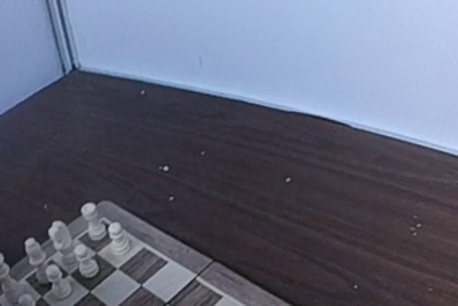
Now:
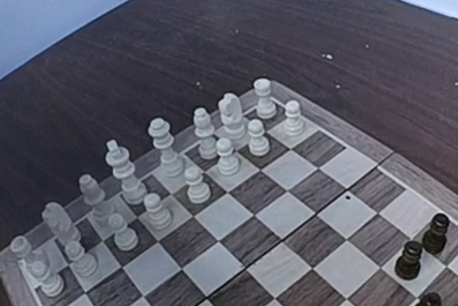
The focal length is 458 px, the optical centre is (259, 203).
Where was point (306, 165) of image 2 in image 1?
[131, 283]
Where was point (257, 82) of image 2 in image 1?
[85, 207]
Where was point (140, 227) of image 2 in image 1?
out of view
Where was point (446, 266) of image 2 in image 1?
out of view
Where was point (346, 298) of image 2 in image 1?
out of view
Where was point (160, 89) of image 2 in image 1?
[12, 214]
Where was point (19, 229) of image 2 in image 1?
out of view
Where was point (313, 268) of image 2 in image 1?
out of view
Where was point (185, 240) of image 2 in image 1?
out of view
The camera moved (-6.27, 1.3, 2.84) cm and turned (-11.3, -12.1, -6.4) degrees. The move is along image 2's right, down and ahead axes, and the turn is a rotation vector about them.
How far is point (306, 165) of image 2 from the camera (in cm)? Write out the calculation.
Match in image 1: (131, 283)
Lens distortion: too large to triangulate
Depth by eye ≈ 33.6 cm
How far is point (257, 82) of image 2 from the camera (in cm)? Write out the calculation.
Match in image 1: (85, 207)
Lens distortion: too large to triangulate
Depth by eye ≈ 36.0 cm
